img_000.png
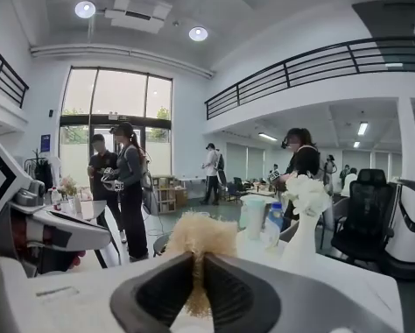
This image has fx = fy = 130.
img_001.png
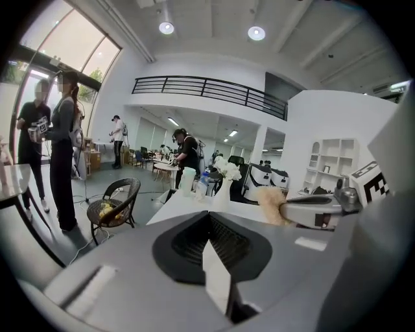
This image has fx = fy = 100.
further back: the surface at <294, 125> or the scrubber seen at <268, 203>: the surface at <294, 125>
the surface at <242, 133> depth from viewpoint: 4.4 metres
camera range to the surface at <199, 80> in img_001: 3.0 metres
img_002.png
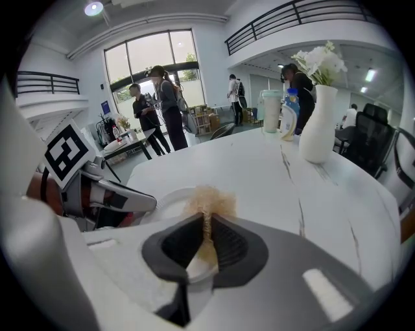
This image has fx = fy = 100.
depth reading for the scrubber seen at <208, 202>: 0.1 metres
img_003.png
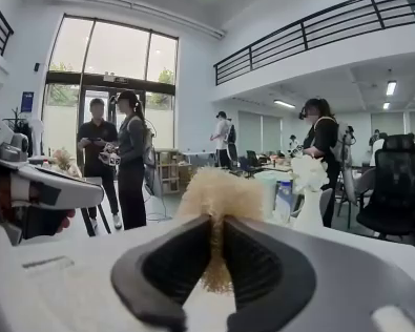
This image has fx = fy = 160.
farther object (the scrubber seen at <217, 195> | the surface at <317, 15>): the surface at <317, 15>
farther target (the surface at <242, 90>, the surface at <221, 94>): the surface at <221, 94>
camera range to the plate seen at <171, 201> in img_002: 0.2 metres
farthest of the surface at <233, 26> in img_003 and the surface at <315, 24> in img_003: the surface at <233, 26> in img_003
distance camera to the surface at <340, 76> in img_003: 2.4 metres
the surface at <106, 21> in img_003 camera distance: 3.0 metres
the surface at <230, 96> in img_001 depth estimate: 3.0 metres
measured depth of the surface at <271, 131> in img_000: 4.8 metres
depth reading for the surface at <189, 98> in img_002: 3.5 metres
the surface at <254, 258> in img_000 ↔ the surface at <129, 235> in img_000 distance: 1.5 metres
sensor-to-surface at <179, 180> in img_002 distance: 0.2 metres
